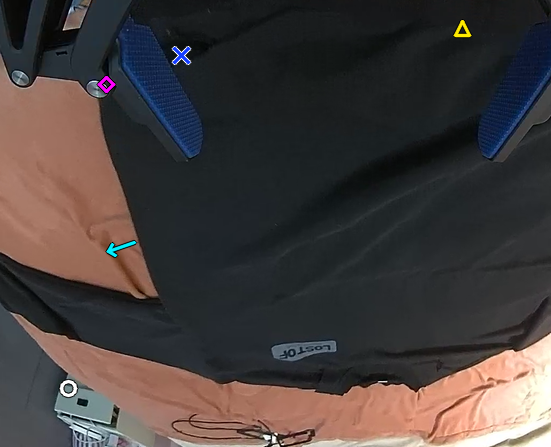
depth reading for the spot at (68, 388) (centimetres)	132.9
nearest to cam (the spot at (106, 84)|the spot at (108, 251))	spot at (106, 84)
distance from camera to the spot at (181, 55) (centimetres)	21.3
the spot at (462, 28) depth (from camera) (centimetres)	17.9
